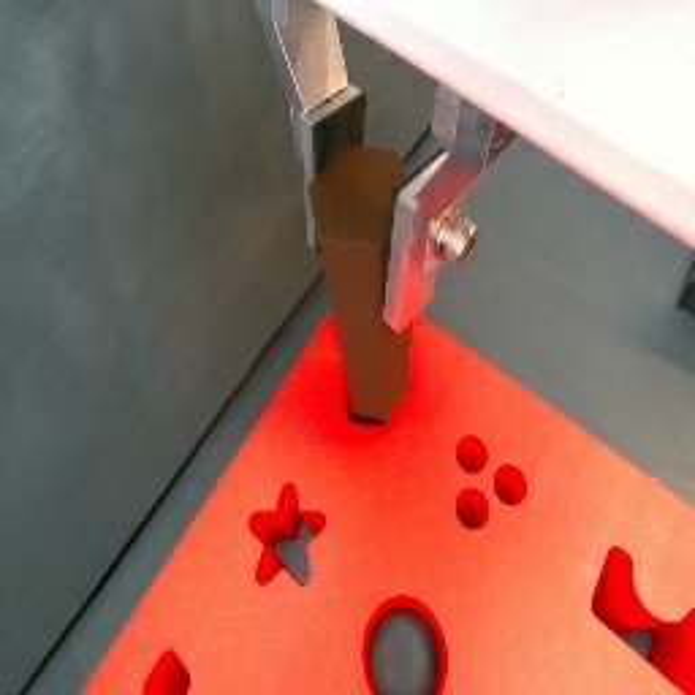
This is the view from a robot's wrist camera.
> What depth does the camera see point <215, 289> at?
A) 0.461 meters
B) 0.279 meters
B
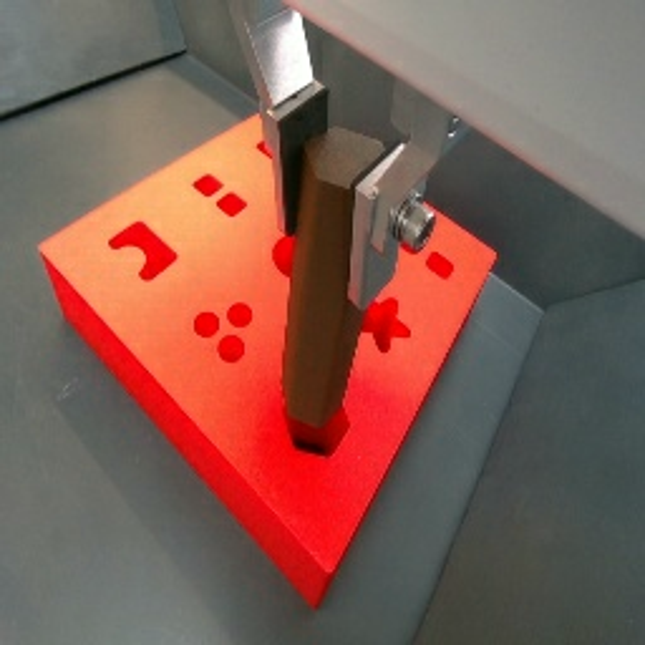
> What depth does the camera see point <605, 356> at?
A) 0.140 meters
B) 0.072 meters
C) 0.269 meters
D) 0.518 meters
C
